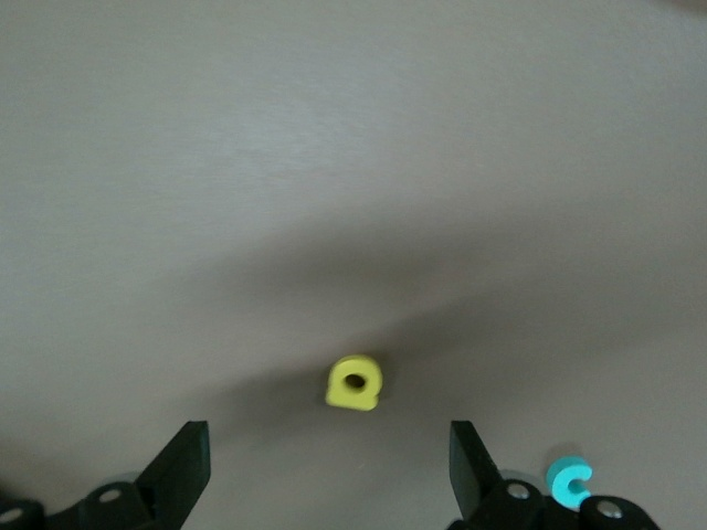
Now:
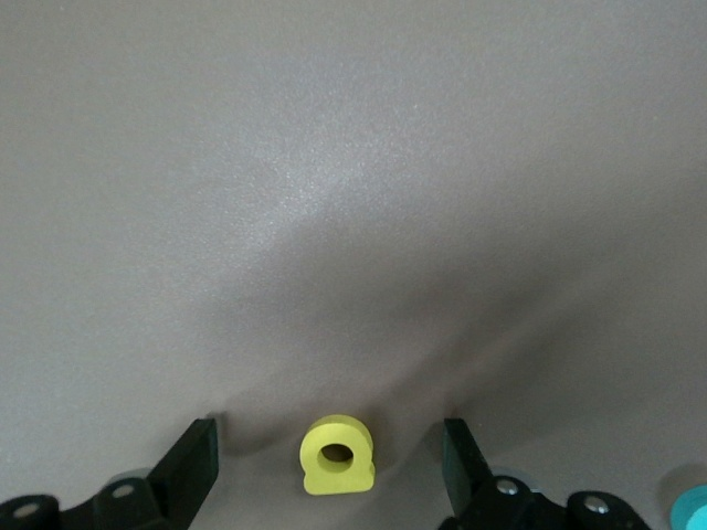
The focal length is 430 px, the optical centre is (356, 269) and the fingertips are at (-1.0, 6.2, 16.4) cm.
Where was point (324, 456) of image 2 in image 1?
[346, 381]
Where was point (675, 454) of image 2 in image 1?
[562, 434]
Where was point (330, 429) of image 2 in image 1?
[356, 363]
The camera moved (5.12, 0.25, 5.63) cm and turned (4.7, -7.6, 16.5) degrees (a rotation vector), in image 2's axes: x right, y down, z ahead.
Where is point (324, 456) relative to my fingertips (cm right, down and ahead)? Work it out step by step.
Same point in image 1: (346, 381)
Lens distortion: small
With the camera's turn undone = (346, 381) rotated by (-4.7, 7.6, -16.5) degrees = (442, 410)
Disparity in x = 442 - 324 = 118 px
Pixels from centre = 442 - 356 = 86 px
Depth = (focal length * move right - pixels from centre * move ahead) / disparity = (430 * 5.12 - 86 * 5.63) / 118 = (2201.6 - 484.18) / 118 = 1717.42 / 118 = 14.6 cm
Right of the camera = (x - centre x) * depth / focal length = (324 - 356) * 14.6 / 430 = -1.1 cm
Down from the camera = (y - centre y) * depth / focal length = (456 - 269) * 14.6 / 430 = 6.3 cm
Offset = (right, down, depth) - fingertips = (-1.1, 6.3, 14.6) - (-1.0, 6.2, 16.4) = (-0.1, 0.1, -1.8) cm
Would closing now pinch that exact spot? yes
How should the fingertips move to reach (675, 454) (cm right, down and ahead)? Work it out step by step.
Same point in image 1: (562, 434)
Lens distortion: small
With the camera's turn undone = (562, 434) rotated by (-4.7, 7.6, -16.5) degrees = (695, 409)
Disparity in y = 409 - 454 = -45 px
Pixels from centre = 409 - 269 = 140 px
Depth = (focal length * move down - pixels from centre * move ahead) / disparity = (430 * 0.25 - 140 * 5.63) / (-45) = (107.5 - 788.2) / (-45) = -680.7 / (-45) = 15.1 cm
Right of the camera = (x - centre x) * depth / focal length = (675 - 356) * 15.1 / 430 = 11.2 cm
Down from the camera = (y - centre y) * depth / focal length = (454 - 269) * 15.1 / 430 = 6.5 cm
Offset = (right, down, depth) - fingertips = (11.2, 6.5, 15.1) - (-1.0, 6.2, 16.4) = (12.2, 0.3, -1.3) cm
Would closing now pinch that exact spot? no
